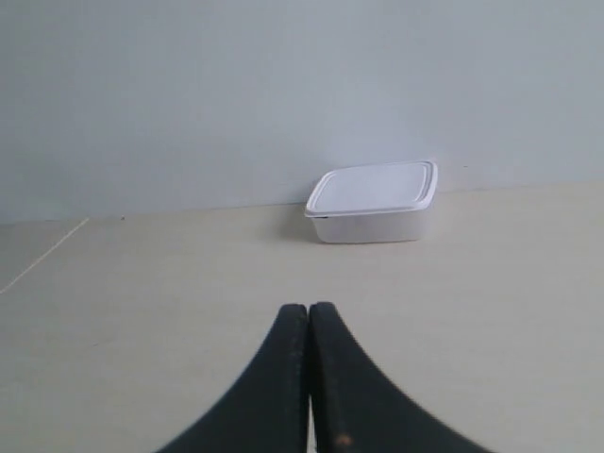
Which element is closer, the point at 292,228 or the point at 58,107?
the point at 292,228

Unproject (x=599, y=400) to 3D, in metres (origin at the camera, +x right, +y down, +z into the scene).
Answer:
(0.253, 0.163, 0.396)

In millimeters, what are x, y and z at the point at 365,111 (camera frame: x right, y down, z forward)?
(96, -143, 692)

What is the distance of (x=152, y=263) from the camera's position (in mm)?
808

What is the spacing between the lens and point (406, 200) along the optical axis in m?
0.632

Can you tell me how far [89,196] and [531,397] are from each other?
90.5cm

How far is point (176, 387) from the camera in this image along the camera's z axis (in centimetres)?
55.3

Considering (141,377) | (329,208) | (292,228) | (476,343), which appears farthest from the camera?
(292,228)

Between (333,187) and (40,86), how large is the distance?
1.900 ft

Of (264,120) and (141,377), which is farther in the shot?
(264,120)

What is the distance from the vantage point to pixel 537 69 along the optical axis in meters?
0.584

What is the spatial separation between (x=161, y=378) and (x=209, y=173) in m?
0.398

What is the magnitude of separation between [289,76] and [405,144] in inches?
7.96

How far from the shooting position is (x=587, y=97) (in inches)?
22.96

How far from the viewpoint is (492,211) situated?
0.655 metres

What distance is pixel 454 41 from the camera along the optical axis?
59.5 cm

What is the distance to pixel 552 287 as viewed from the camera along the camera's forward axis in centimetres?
51.3

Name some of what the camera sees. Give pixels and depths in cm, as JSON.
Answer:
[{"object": "white container", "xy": [373, 202], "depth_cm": 65.3}, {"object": "wall", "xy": [236, 94], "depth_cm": 74.4}]
